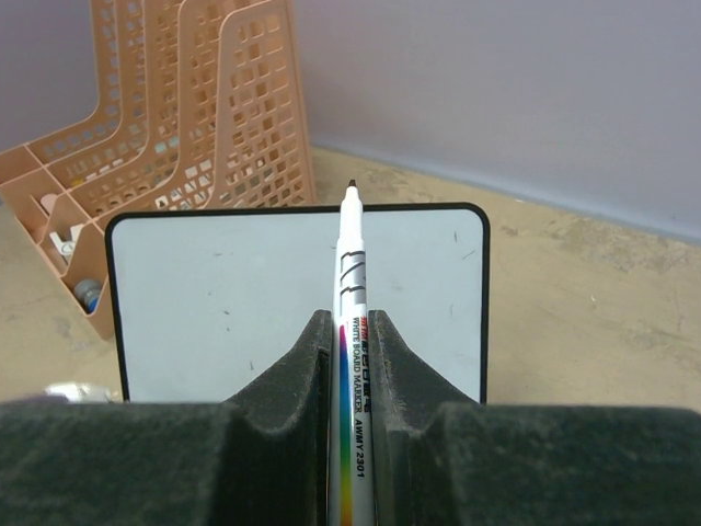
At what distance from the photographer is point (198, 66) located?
0.601 m

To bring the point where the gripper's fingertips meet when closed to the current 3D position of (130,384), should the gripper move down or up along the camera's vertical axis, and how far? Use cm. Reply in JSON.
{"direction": "down", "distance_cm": 8.1}

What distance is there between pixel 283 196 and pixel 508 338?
32.9 cm

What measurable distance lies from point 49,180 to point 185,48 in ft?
0.819

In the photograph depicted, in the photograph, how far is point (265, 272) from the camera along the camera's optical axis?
14.61 inches

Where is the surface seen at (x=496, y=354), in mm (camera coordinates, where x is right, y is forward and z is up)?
(151, 489, -95)

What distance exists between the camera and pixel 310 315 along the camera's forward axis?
1.234 feet

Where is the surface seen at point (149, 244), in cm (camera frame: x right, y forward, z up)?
(-15.5, 36.9, 1.4)

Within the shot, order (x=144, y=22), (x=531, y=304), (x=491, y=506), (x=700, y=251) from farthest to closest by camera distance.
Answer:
(x=144, y=22) > (x=700, y=251) > (x=531, y=304) > (x=491, y=506)

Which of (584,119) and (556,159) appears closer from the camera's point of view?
(584,119)

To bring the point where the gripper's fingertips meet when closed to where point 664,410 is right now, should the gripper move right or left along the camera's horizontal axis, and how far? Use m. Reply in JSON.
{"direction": "right", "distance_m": 0.023}

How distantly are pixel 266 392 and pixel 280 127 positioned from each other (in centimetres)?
51.5

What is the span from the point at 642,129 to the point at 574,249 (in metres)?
0.159

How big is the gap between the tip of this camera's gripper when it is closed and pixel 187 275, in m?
0.257

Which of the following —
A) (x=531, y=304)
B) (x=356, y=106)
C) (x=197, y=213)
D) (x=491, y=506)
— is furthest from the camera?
(x=356, y=106)

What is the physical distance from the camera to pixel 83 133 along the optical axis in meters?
0.710

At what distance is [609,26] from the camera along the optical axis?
510 millimetres

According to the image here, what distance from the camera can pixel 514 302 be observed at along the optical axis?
535mm

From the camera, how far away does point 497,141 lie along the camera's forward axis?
2.159 feet

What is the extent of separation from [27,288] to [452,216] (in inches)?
21.09

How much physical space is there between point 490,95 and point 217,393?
0.497 meters

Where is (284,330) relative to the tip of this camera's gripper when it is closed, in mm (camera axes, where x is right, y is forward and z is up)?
(-53, 229, -36)

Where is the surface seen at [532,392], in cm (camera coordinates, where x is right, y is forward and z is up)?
(17.7, 45.6, -12.6)

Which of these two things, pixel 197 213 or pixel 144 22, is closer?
pixel 197 213

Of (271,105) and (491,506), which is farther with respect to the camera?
(271,105)

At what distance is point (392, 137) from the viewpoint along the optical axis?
735 mm

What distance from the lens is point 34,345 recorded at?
0.528 m
